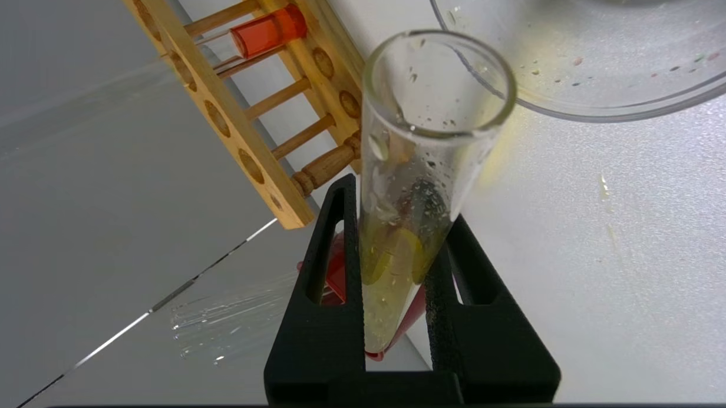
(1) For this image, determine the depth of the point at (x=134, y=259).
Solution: 35.8 centimetres
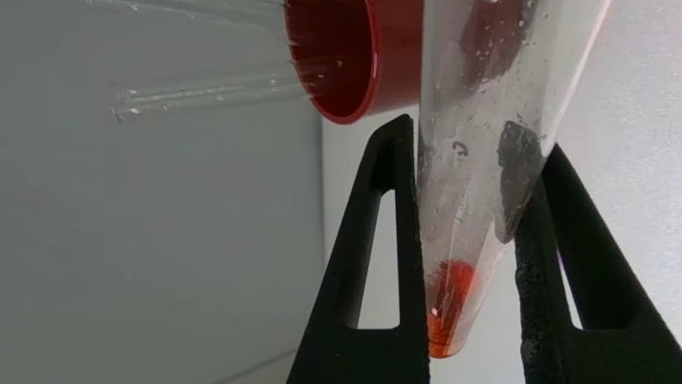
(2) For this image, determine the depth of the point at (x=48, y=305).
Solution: 46.4 centimetres
